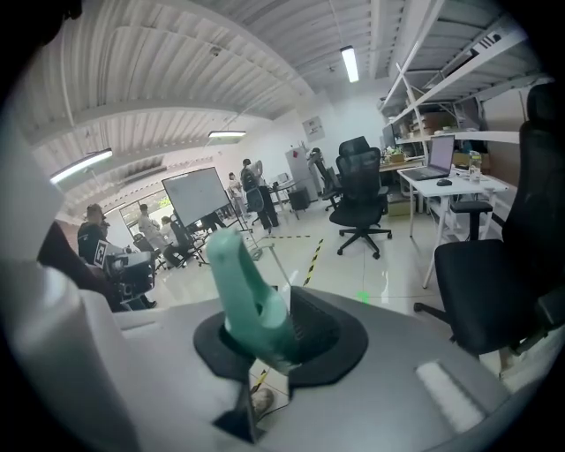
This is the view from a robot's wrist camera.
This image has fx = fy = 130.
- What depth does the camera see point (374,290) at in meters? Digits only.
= 0.90
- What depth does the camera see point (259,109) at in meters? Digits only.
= 3.08
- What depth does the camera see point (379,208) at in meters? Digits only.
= 1.13
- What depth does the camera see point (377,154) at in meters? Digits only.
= 1.15
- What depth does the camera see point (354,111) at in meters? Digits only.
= 2.56
